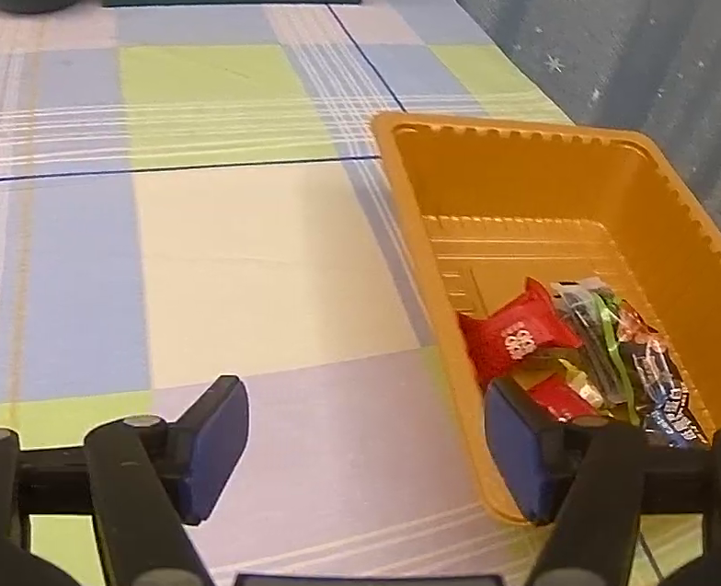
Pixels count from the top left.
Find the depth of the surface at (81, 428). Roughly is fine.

Along the camera's viewing axis, the surface at (81, 428) is 31 cm out.

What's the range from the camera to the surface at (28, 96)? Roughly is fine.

The depth of the surface at (28, 96) is 48 cm.

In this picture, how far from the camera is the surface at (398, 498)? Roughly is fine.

The camera sees the surface at (398, 498) at a depth of 32 cm.

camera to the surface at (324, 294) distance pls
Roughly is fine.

Along the camera's viewing axis, the surface at (324, 294) is 40 cm out.

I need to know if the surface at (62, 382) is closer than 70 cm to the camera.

Yes.

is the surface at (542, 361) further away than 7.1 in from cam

Yes.

